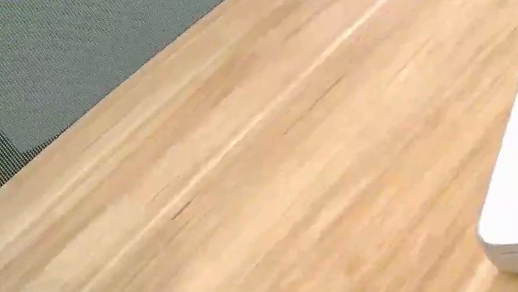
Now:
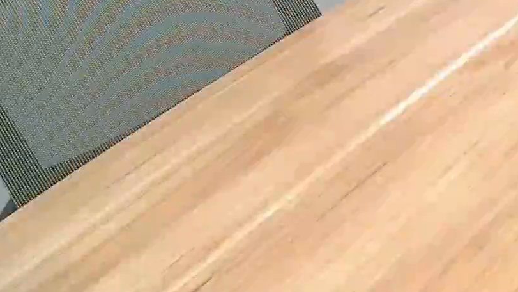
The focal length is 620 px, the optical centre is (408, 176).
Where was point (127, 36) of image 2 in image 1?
[83, 11]
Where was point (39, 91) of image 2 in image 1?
[5, 77]
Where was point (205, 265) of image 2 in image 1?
[185, 192]
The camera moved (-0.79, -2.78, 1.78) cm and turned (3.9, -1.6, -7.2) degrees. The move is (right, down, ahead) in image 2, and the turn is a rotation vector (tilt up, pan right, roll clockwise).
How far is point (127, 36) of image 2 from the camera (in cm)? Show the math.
In image 1: (83, 11)
Lens distortion: too large to triangulate
Estimated depth ≈ 77.4 cm
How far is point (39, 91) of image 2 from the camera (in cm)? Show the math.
In image 1: (5, 77)
Lens distortion: too large to triangulate
Estimated depth ≈ 73.1 cm
